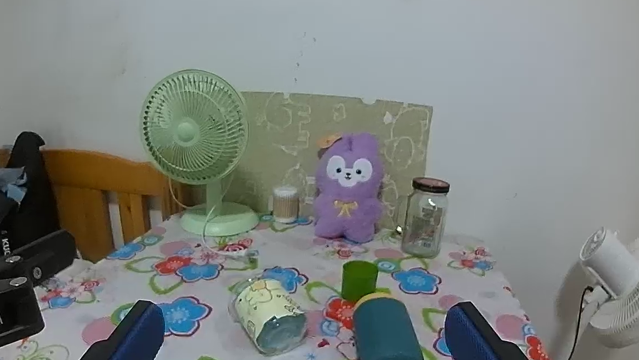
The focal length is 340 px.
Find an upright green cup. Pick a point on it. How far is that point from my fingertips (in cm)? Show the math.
Where the fingertips would meet: pixel (306, 301), depth ≈ 12.9 cm
Upright green cup: pixel (359, 279), depth ≈ 46.1 cm
Forward = object depth - fingertip depth = 46.1 - 12.9 = 33.2 cm
Right of the fingertips ≈ 7.6 cm
Down from the fingertips ≈ 6.2 cm
Total distance = sqrt(forward^2 + right^2 + down^2) = sqrt(33.2^2 + 7.6^2 + 6.2^2) = 34.6 cm
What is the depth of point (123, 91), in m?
0.812
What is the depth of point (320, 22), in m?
0.671
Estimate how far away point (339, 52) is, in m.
0.683
